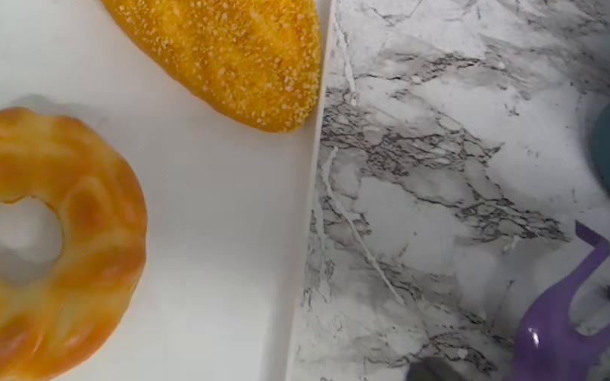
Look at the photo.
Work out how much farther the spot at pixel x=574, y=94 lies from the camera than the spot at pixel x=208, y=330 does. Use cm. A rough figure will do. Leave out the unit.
14
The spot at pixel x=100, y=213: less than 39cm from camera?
Yes
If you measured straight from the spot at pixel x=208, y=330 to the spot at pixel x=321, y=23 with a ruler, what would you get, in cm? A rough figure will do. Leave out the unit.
17
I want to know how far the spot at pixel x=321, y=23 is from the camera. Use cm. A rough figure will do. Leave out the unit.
30
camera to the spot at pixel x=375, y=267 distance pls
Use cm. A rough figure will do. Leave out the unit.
28
